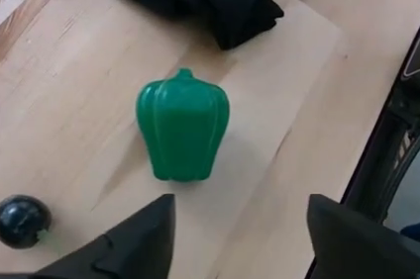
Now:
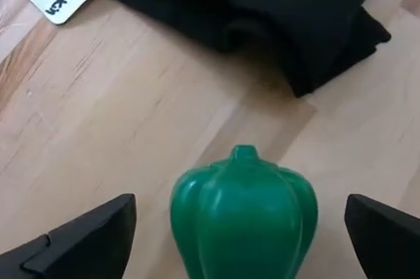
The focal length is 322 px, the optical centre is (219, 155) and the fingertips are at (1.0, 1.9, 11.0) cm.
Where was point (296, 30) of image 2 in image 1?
[217, 0]
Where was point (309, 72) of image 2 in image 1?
[228, 32]
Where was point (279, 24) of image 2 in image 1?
out of view
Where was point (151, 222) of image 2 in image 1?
[121, 131]
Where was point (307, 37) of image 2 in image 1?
[224, 5]
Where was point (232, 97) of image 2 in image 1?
[178, 50]
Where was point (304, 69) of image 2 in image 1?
[225, 30]
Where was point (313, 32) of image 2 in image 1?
[228, 3]
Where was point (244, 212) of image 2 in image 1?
[182, 101]
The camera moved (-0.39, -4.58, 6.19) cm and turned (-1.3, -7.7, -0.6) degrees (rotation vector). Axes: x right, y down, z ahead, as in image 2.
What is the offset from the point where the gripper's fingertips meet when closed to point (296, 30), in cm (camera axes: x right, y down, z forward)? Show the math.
Same point in image 1: (217, 0)
Lens distortion: small
Without the rotation = (217, 0) rotated by (1.3, 7.7, 0.6) degrees = (262, -10)
Shift in y = -10 - 30 = -40 px
Pixels from centre = -10 - 155 = -165 px
Depth = (focal length * move down - pixels from centre * move ahead) / shift = (322 * (-4.58) - (-165) * 6.19) / (-40) = (-1474.76 - (-1021.35)) / (-40) = -453.41 / (-40) = 11.3 cm
Right of the camera = (x - centre x) * depth / focal length = (296 - 219) * 11.3 / 322 = 2.7 cm
Down from the camera = (y - centre y) * depth / focal length = (30 - 155) * 11.3 / 322 = -4.4 cm
From the fingertips = (right, down, depth) - fingertips = (2.7, -4.4, 11.3) - (1.0, 1.9, 11.0) = (1.7, -6.3, 0.3) cm
Between the fingers? no
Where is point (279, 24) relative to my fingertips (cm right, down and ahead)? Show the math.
Same point in image 1: out of view, so can't triangulate
Depth by eye ≈ 10.9 cm
Right of the camera = (x - centre x) * depth / focal length = (279 - 219) * 10.9 / 322 = 2.0 cm
Down from the camera = (y - centre y) * depth / focal length = (24 - 155) * 10.9 / 322 = -4.4 cm
From the fingertips = (right, down, depth) - fingertips = (2.0, -4.4, 10.9) - (1.0, 1.9, 11.0) = (1.0, -6.3, -0.1) cm
Between the fingers? no
